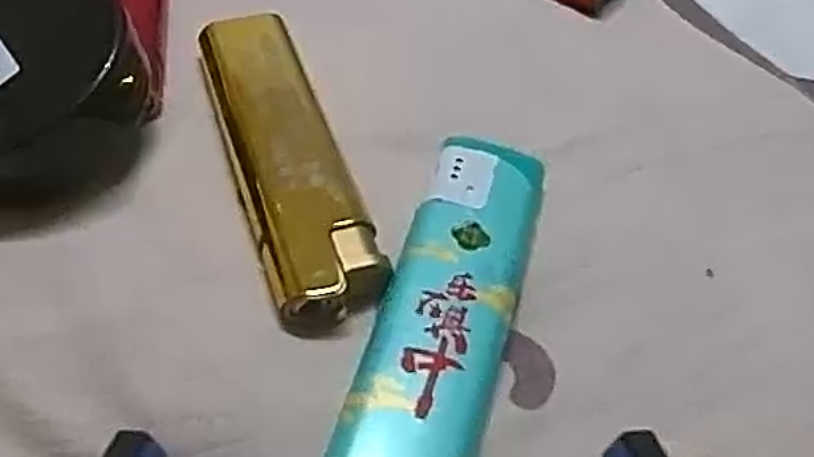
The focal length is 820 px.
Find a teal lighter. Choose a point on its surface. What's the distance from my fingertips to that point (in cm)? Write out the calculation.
Where the fingertips would meet: pixel (379, 455), depth ≈ 13.1 cm
Teal lighter: pixel (427, 346), depth ≈ 12.8 cm
Ahead = object depth - fingertip depth = 12.8 - 13.1 = -0.3 cm
Right of the fingertips ≈ 0.8 cm
Down from the fingertips ≈ -1.8 cm
Distance = √(ahead² + right² + down²) = √((-0.3)² + 0.8² + (-1.8)²) = 2.0 cm
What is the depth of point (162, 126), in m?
0.164
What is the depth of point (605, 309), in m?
0.145
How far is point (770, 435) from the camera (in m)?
0.130
